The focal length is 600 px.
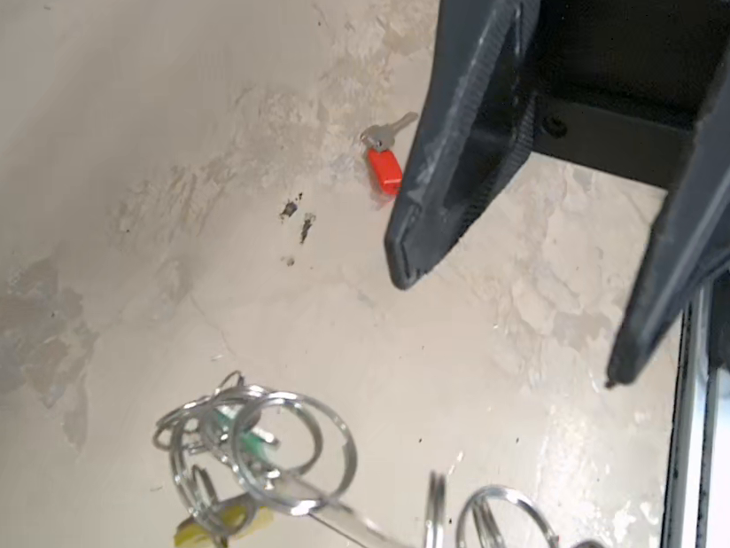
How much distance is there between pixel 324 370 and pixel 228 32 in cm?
27.6

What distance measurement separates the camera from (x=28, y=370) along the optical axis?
386mm

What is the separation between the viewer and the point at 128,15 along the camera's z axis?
493mm

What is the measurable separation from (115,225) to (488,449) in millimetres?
289

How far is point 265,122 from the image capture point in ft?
1.539

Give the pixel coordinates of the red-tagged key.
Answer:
[383,172]

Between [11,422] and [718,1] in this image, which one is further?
[11,422]

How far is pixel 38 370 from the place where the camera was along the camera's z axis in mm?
387

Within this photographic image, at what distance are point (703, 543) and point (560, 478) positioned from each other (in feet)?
0.351

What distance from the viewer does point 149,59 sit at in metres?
0.479

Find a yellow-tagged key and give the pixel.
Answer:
(194,536)

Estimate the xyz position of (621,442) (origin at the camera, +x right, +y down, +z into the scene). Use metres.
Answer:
(0.180, 0.110, 0.404)

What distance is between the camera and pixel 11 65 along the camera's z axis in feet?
1.524

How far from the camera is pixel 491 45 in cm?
11.6

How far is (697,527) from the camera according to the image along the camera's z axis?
39.6 centimetres

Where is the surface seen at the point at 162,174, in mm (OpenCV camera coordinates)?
(-143, -68, 444)

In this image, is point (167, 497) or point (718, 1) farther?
point (167, 497)

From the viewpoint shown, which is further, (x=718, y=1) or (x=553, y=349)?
(x=553, y=349)

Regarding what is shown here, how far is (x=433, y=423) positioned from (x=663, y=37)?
0.301 meters
